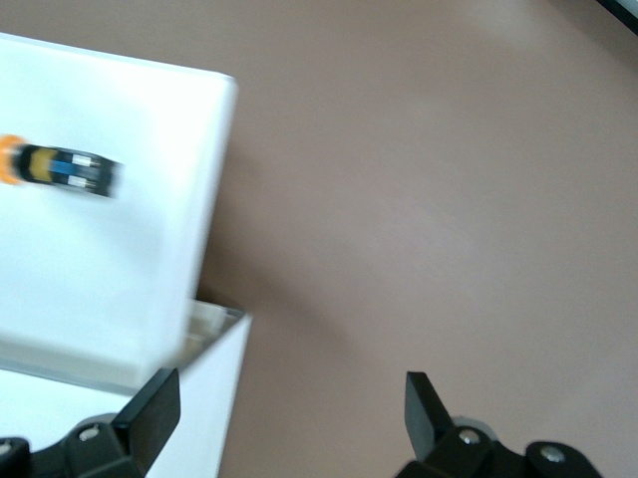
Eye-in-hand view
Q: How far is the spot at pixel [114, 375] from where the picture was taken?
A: 31.4 cm.
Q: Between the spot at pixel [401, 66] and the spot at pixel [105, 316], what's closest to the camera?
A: It looks like the spot at pixel [105, 316] is nearer.
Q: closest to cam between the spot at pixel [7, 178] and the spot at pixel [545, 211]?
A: The spot at pixel [7, 178], I think.
